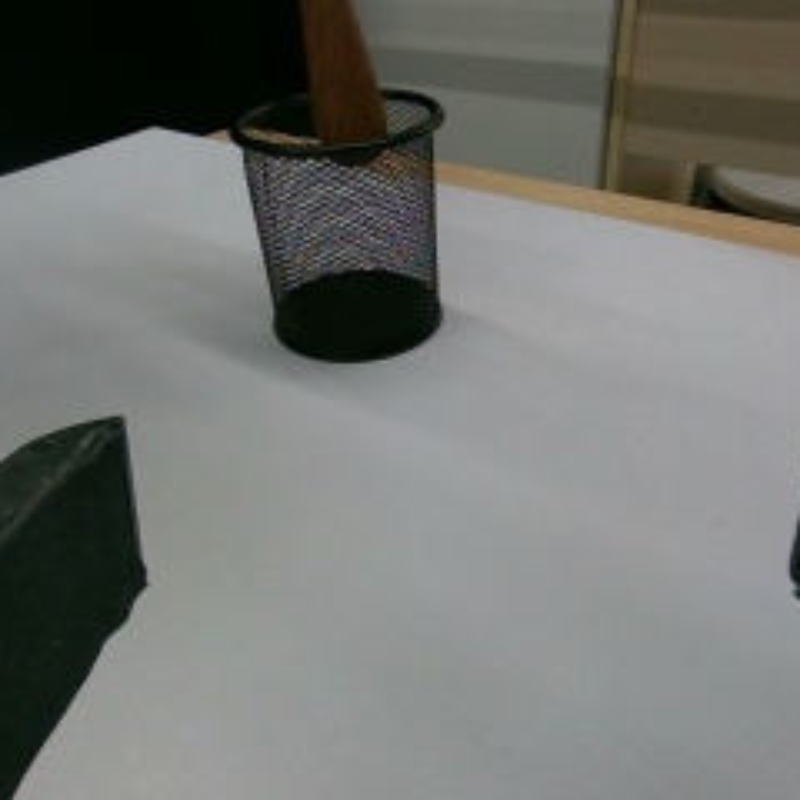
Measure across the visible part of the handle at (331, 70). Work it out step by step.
Physical span: about 2.9 cm
Edge pixels: (307, 74), (373, 65)
Span in the image = sqrt((373 - 307)^2 + (74 - 65)^2) = 67 px
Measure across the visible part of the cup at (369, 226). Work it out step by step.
Physical span: about 7.6 cm
Edge pixels: (259, 235), (435, 222)
Span in the image = sqrt((435 - 259)^2 + (235 - 222)^2) = 176 px
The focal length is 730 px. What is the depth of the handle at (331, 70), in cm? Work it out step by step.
Distance = focal length * physical span / span in the image = 730 * 2.9 / 67 = 31.6 cm
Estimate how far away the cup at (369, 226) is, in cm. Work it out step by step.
Distance = focal length * physical span / span in the image = 730 * 7.6 / 176 = 31.5 cm
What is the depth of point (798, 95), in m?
1.259
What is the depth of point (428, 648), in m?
0.203
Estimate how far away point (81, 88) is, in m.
1.026
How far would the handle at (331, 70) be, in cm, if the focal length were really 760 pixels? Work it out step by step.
Distance = focal length * physical span / span in the image = 760 * 2.9 / 67 = 32.9 cm
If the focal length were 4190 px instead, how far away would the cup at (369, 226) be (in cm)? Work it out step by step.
Distance = focal length * physical span / span in the image = 4190 * 7.6 / 176 = 180.9 cm
